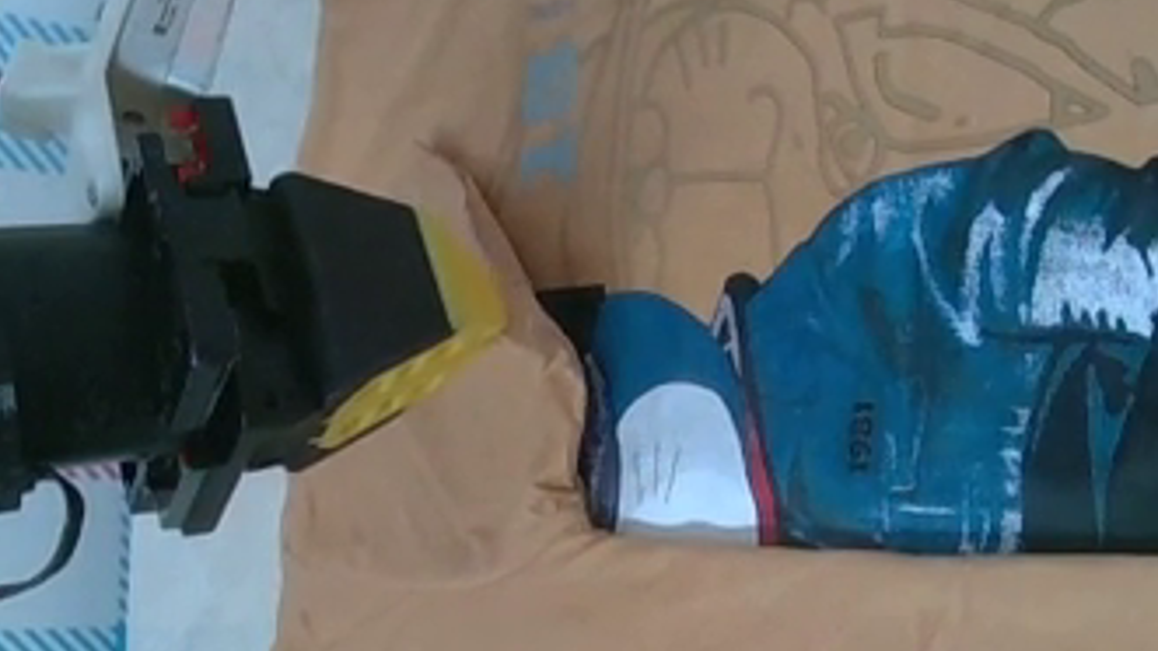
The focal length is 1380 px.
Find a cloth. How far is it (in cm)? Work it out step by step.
Location: (1037, 344)
Endpoints: (1110, 162), (1110, 547)
Span in pixels = 547 - 162 = 385 px
Physical span: about 7.3 cm
Depth = focal length * physical span / span in pixels = 1380 * 7.3 / 385 = 26.2 cm
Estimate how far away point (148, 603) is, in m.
0.73
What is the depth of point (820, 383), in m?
0.32
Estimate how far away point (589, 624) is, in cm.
39.8
